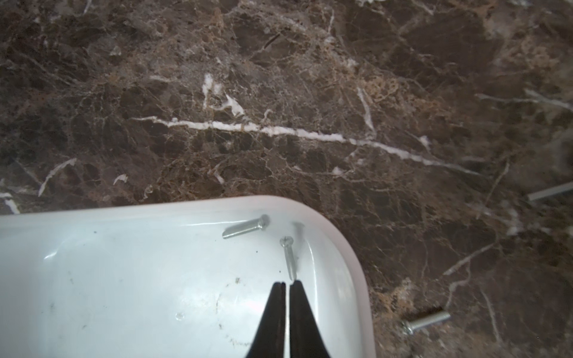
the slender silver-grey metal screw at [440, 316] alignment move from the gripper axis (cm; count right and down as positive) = (11.3, 6.0)
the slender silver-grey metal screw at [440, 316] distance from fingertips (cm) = 13.1
